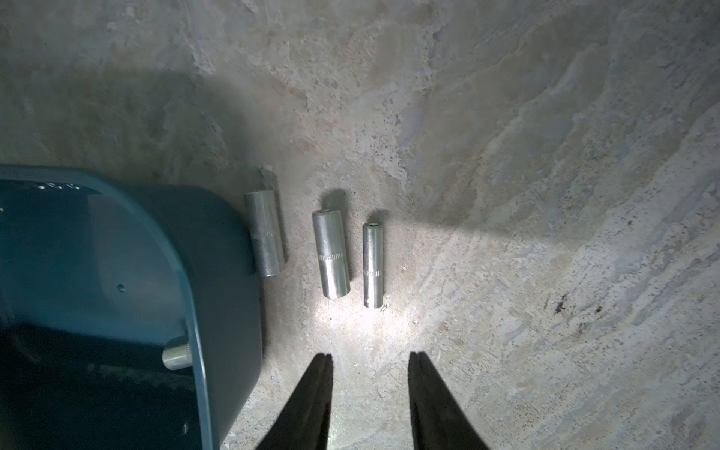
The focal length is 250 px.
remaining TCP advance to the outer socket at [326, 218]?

60 millimetres.

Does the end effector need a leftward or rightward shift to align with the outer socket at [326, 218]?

Left.

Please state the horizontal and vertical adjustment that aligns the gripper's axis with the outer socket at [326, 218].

21 millimetres to the left, 29 millimetres up.

